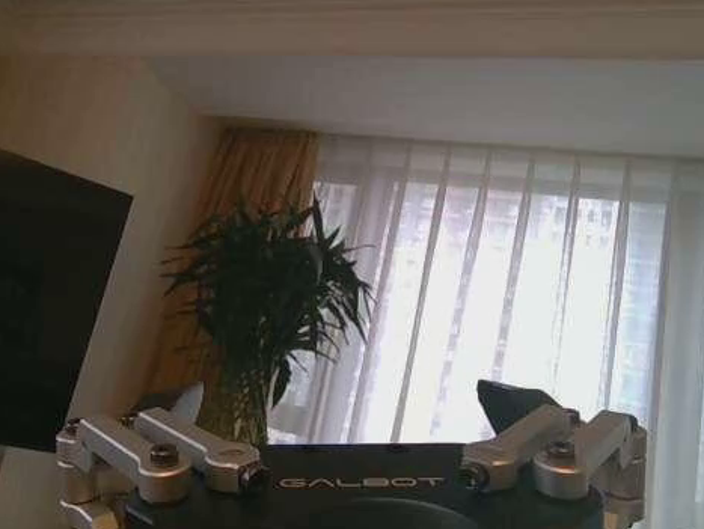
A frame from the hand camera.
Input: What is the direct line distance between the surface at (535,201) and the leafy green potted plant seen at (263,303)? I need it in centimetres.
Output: The distance is about 137 centimetres.
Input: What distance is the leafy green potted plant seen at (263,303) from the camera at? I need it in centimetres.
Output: The leafy green potted plant seen at (263,303) sits about 197 centimetres away.
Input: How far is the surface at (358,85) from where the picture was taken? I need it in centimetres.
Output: It's about 229 centimetres away.
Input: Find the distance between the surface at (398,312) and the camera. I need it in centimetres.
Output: 269 centimetres from the camera.
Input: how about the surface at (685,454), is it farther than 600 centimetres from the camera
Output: no
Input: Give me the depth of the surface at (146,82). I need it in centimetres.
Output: Roughly 243 centimetres from the viewpoint.
